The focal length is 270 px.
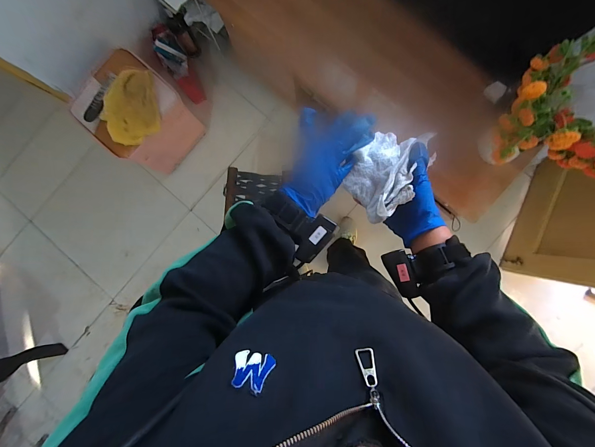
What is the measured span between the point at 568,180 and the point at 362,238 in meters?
0.88

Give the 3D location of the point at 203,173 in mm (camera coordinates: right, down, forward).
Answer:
(-506, -269, 1489)

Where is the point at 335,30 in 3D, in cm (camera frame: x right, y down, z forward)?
(15.5, -79.4, 113.0)

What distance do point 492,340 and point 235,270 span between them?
310 millimetres

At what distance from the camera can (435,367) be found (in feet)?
0.70

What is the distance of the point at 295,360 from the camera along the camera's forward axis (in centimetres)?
21.8

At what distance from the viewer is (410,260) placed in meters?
0.40

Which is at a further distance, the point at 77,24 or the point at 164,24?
the point at 164,24

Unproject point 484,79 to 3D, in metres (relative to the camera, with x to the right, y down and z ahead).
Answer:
(0.615, -0.475, 0.906)

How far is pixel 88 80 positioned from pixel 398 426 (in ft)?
5.30

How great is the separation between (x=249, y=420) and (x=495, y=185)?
1.06 m

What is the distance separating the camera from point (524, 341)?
29.8cm

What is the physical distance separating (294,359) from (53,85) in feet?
4.85

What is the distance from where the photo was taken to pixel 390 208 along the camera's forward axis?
38.7cm

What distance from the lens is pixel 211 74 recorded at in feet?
4.97

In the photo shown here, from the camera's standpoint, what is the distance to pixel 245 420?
0.583ft

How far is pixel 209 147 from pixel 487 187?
1271 mm

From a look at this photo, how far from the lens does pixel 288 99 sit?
134.3cm

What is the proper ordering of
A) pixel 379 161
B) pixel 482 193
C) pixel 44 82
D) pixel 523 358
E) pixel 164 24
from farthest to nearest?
pixel 164 24, pixel 44 82, pixel 482 193, pixel 379 161, pixel 523 358

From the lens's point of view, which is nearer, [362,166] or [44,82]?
[362,166]

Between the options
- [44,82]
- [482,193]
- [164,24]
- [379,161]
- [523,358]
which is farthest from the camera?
[164,24]

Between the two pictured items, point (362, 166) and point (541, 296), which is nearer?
point (362, 166)

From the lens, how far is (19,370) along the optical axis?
1612 millimetres
